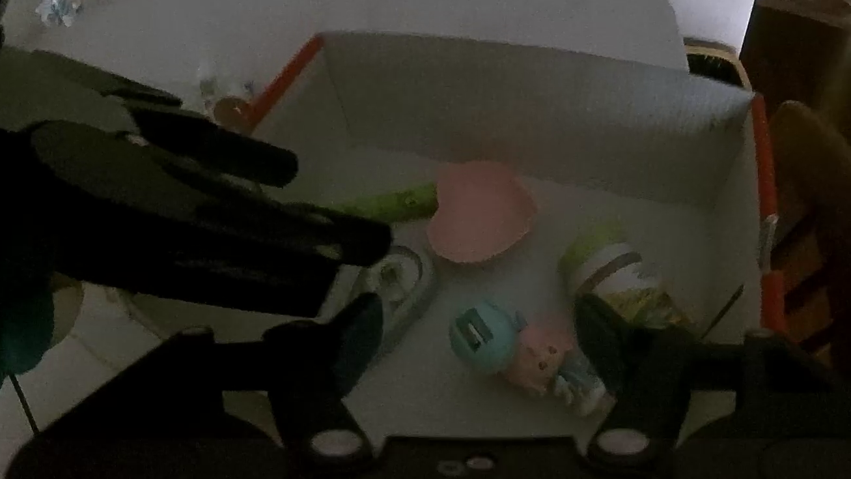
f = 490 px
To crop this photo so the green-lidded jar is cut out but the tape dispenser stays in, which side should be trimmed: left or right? right
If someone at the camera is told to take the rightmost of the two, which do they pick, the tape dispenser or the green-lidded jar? the green-lidded jar
